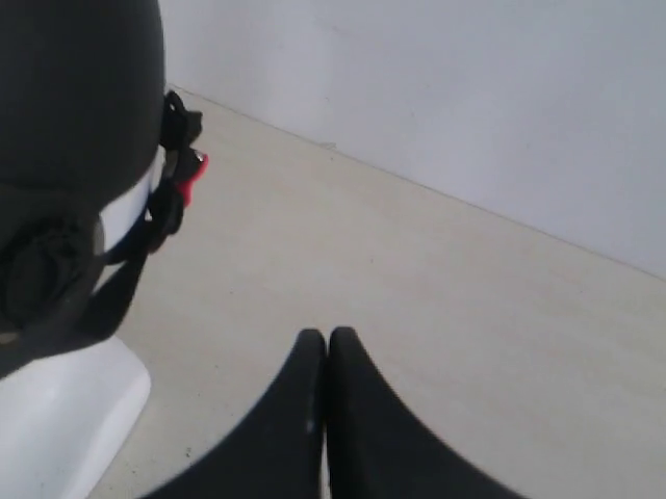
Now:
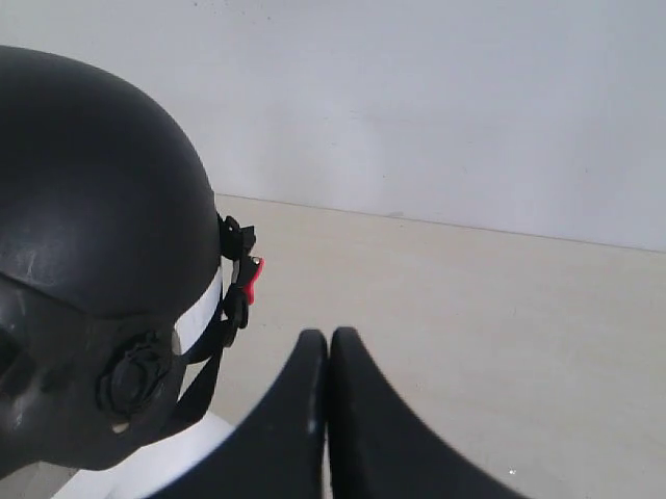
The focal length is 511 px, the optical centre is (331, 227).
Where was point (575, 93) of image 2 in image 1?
[548, 64]
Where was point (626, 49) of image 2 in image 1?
[612, 32]
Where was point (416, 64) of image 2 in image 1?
out of view
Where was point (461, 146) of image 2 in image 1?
[418, 89]
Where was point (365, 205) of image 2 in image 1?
[298, 127]
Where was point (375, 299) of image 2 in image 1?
[291, 229]
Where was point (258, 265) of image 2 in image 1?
[201, 163]
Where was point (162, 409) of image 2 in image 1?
[67, 320]
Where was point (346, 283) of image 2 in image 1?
[263, 205]
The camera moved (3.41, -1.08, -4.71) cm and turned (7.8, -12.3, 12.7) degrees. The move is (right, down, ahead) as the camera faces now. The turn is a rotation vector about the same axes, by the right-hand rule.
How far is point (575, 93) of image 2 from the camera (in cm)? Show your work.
Match in image 1: (548, 64)
Lens distortion: small
Without the rotation = (548, 64) rotated by (-7.8, 12.3, -12.7) degrees = (640, 65)
Shift in x = 640 − 575 = 65 px
Pixels from centre = 640 − 331 = 309 px
Depth = (focal length × move right − pixels from centre × move ahead) ÷ shift = (511 × 3.41 − 309 × (-4.71)) ÷ 65 = (1742.51 − (-1455.39)) ÷ 65 = 3197.9 ÷ 65 = 49.2 cm
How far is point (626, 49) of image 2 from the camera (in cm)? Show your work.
Match in image 1: (612, 32)
Lens distortion: small
Without the rotation = (612, 32) rotated by (-7.8, 12.3, -12.7) degrees = (704, 12)
Shift in x = 704 − 626 = 78 px
Pixels from centre = 704 − 331 = 373 px
Depth = (focal length × move right − pixels from centre × move ahead) ÷ shift = (511 × 3.41 − 373 × (-4.71)) ÷ 78 = (1742.51 − (-1756.83)) ÷ 78 = 3499.34 ÷ 78 = 44.9 cm
